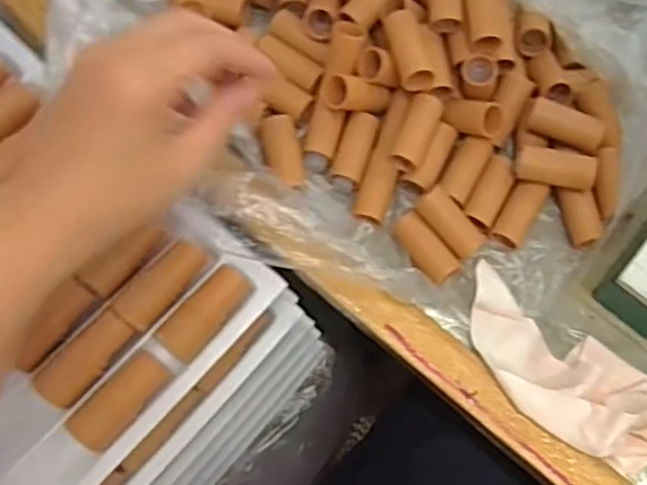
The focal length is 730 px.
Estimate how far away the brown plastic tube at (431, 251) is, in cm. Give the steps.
Edge pixels: (398, 219), (449, 277)
Physical size ~ 4.7 cm
Size in the image = sqrt((449 - 398)**2 + (277 - 219)**2) = 77 px
Depth = focal length * physical size / size in the image = 730 * 4.7 / 77 = 44.6 cm
